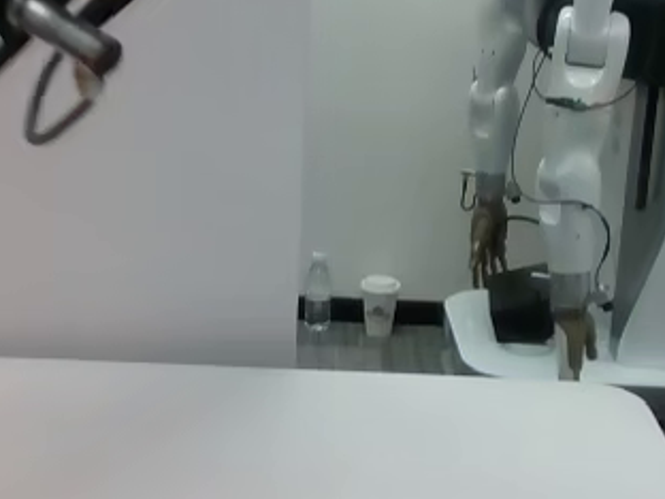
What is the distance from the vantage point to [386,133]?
2.690 m

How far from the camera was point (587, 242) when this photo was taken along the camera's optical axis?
180.1 centimetres

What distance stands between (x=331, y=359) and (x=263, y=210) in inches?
78.80

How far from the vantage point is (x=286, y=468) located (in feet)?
2.045

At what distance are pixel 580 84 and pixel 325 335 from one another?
1227 millimetres

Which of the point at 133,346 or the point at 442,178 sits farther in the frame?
the point at 442,178

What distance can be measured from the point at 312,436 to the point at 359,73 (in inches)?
80.34

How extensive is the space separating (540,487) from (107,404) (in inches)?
8.97

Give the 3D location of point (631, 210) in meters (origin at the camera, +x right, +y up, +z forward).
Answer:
(0.461, 0.061, 1.998)

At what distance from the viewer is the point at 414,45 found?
262.1cm

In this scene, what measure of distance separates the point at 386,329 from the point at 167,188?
214.0cm

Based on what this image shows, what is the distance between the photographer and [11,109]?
71.4cm

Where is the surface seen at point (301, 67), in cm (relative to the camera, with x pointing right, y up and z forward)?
(-1.7, 10.1, 71.2)

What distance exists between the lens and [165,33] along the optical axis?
0.704 meters

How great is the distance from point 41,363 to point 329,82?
1.976 m

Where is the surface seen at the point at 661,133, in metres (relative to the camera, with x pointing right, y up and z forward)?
(0.497, 0.176, 1.958)

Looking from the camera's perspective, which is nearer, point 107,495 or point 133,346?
point 107,495

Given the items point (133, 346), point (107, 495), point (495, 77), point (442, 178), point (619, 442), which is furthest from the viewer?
point (442, 178)

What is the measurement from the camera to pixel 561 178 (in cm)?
178.5

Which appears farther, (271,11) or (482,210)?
(482,210)

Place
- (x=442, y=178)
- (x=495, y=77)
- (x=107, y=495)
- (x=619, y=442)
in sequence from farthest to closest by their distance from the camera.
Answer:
(x=442, y=178), (x=495, y=77), (x=619, y=442), (x=107, y=495)

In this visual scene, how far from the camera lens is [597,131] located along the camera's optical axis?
5.840 ft

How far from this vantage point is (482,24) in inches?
88.45
